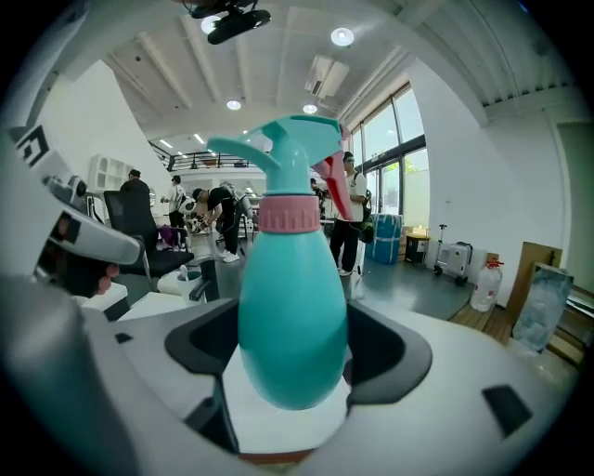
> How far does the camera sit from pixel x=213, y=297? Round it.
The depth is 34 cm.
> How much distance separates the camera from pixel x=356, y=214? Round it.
159 cm, roughly.
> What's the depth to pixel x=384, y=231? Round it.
It's roughly 214 cm from the lens.
